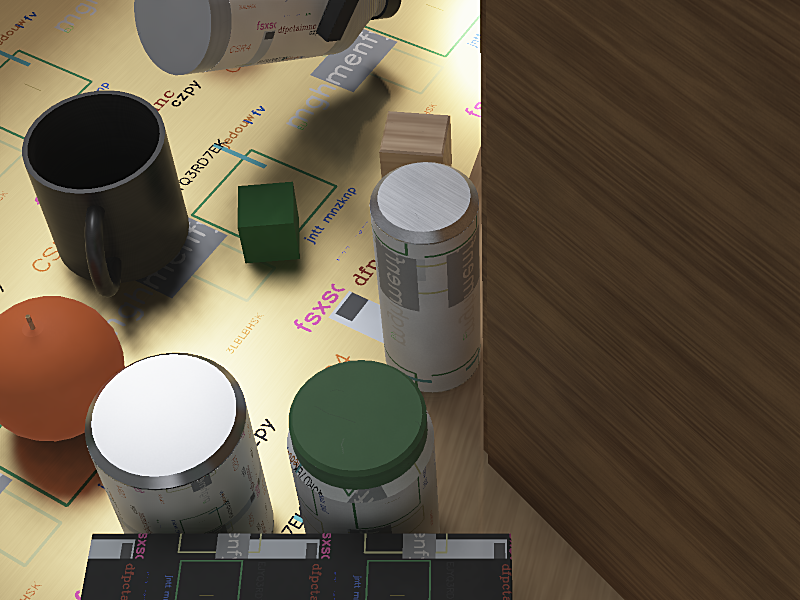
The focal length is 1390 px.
the can located at column 428, row 273 range from camera (cm) ... 67.6
the cube located at column 268, row 222 range from camera (cm) ... 80.3
the jar located at column 363, row 452 range from camera (cm) ... 60.8
the point at column 93, row 247 range from camera (cm) ... 75.5
